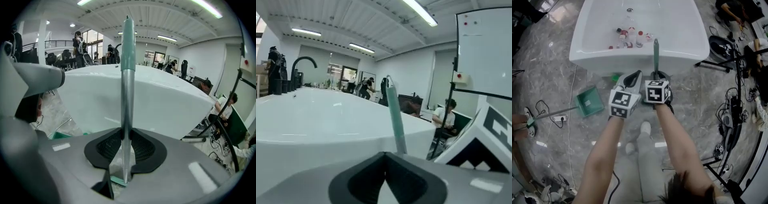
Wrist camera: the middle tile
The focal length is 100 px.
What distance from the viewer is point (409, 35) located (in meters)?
3.03

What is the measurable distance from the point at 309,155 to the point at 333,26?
4.43 meters

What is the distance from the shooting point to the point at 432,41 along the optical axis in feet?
9.37

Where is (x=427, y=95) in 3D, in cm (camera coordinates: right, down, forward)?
(149.6, -23.4, 322.1)

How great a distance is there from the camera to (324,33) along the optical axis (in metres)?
3.37

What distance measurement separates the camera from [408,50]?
3.75 m

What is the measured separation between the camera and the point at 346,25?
9.538 ft

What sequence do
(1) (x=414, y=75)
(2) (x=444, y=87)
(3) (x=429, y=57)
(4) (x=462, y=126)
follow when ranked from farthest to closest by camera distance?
(1) (x=414, y=75) > (3) (x=429, y=57) > (2) (x=444, y=87) > (4) (x=462, y=126)

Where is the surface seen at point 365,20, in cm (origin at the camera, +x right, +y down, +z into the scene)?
(-59.2, -260.7, 258.8)

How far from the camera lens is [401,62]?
4258 millimetres

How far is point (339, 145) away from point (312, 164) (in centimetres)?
5.6

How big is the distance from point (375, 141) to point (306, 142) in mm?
120

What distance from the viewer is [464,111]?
2.26m

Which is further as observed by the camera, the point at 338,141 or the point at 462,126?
the point at 462,126

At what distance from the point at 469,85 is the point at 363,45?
15.913 ft

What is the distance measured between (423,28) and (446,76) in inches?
66.29

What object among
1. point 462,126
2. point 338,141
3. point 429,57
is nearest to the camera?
point 338,141

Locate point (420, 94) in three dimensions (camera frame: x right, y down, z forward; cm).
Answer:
(133.7, -29.1, 342.9)

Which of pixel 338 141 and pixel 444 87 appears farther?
pixel 444 87

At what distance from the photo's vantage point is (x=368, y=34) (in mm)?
3376

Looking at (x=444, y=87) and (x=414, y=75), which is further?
(x=414, y=75)

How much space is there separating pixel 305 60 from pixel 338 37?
2.07m

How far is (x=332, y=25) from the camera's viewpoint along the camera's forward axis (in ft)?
9.37
